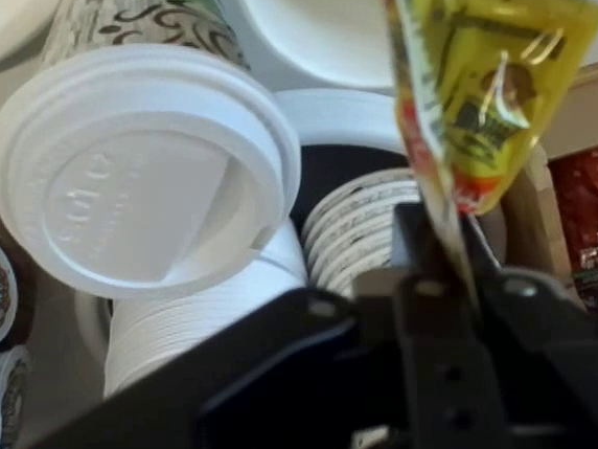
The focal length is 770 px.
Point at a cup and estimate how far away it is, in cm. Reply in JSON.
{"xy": [141, 146], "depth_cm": 20.4}
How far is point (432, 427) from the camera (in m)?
0.087
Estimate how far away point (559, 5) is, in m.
0.146
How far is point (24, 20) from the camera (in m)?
0.284
